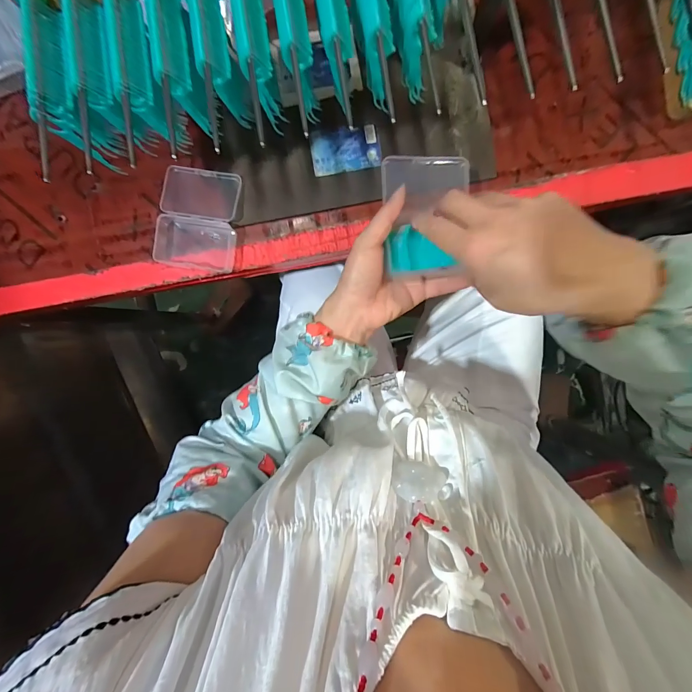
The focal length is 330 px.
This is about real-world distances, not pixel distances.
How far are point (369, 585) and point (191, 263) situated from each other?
0.35 meters

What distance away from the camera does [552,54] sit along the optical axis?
35.8 cm

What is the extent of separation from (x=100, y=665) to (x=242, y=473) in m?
0.14

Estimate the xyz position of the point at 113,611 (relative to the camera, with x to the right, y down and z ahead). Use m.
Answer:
(-0.110, 0.126, 0.157)

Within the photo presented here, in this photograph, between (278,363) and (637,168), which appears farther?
(637,168)

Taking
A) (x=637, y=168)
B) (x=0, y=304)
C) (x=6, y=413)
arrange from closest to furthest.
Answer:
(x=637, y=168), (x=0, y=304), (x=6, y=413)

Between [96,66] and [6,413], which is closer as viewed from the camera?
[96,66]

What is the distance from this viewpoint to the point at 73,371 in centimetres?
71.5

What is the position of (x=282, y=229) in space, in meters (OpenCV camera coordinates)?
(-0.072, -0.132, 0.373)

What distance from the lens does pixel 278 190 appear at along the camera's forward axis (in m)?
0.37

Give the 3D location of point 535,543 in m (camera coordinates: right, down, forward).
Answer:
(0.110, 0.115, 0.192)

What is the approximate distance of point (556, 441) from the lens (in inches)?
37.54

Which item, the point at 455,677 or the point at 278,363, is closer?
the point at 455,677

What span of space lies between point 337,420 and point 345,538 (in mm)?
187

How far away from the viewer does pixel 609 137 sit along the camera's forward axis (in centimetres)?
35.8

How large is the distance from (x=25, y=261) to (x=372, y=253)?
401 millimetres

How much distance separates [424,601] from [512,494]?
4.05 inches

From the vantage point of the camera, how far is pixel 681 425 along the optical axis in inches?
9.04

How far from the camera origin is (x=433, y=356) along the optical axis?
1.632 ft

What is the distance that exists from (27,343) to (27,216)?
0.40 meters

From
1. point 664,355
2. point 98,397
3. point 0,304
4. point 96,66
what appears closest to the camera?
point 664,355

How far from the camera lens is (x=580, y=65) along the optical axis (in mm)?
356

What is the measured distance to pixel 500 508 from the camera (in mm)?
207
